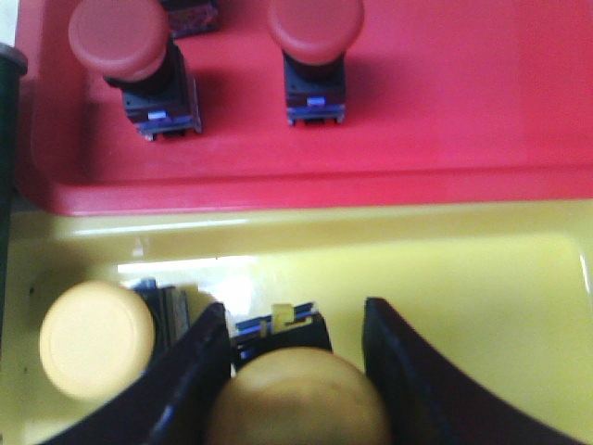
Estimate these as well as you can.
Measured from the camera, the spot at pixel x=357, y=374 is 9 centimetres away.
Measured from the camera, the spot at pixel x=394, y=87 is 25 centimetres away.
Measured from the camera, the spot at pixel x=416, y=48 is 26 centimetres away.
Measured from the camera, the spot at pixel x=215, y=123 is 25 centimetres away.
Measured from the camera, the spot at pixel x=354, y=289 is 24 centimetres away.
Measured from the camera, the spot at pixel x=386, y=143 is 25 centimetres away.
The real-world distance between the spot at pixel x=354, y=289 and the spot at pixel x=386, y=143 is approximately 8 centimetres.
